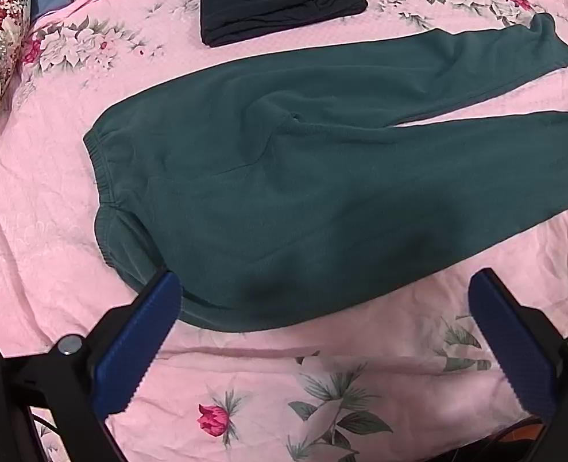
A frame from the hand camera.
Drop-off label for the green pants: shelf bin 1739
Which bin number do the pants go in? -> The pants go in shelf bin 1739.
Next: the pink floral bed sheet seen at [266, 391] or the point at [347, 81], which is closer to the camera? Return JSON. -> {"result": "pink floral bed sheet seen at [266, 391]"}
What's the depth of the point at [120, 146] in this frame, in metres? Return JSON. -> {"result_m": 0.35}
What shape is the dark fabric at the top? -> It is folded into a roughly rectangular shape.
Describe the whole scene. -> Dark green pants with an elastic waistband are spread out on a pink sheet printed with flowers and leaves. A folded dark cloth lies above them, partly out of view. Two black gripper fingers with blue pads reach in from the lower left and right.
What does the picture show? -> A pair of dark green pants lies on a pink floral sheet, with two blue-padded gripper fingers in the foreground.
